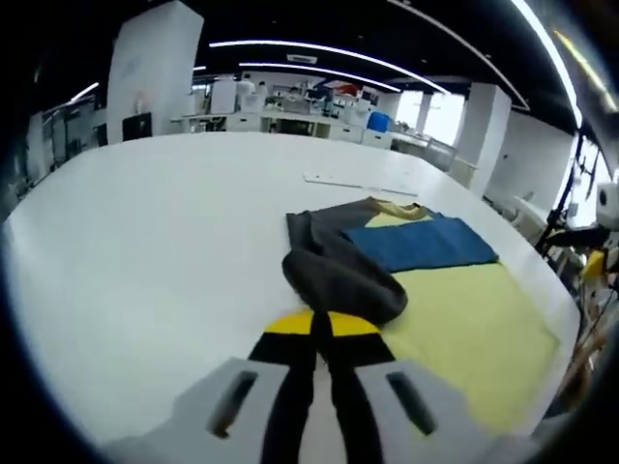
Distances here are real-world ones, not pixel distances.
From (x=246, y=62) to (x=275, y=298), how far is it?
666.0 cm

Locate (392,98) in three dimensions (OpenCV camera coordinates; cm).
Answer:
(238.2, -428.3, 536.2)

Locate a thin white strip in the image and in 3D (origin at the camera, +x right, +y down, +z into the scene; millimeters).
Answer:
(360,184), at (98, -109, 474)

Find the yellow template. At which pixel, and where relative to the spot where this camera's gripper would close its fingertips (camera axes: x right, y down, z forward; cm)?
[479,324], offset (20.0, 6.6, 4.9)

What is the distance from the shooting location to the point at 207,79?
3568 mm

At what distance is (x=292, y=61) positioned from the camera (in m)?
4.420

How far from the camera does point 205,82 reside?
359.4 cm

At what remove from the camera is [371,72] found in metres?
4.755

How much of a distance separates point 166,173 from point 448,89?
6.142 m

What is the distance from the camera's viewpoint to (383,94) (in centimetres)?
544.2

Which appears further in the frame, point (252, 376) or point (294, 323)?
point (294, 323)

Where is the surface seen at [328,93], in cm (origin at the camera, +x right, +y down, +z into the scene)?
(26.6, -389.7, 491.8)

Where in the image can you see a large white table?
(155,232)

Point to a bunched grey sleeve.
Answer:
(338, 277)

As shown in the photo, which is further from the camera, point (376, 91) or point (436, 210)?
point (376, 91)

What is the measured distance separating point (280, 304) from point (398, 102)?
23.161 ft

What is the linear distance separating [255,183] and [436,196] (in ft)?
1.617

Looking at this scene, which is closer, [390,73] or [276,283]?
[276,283]

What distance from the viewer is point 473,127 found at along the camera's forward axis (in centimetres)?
278.6

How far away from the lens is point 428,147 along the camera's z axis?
2332 millimetres

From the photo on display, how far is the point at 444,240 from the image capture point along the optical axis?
0.311 metres
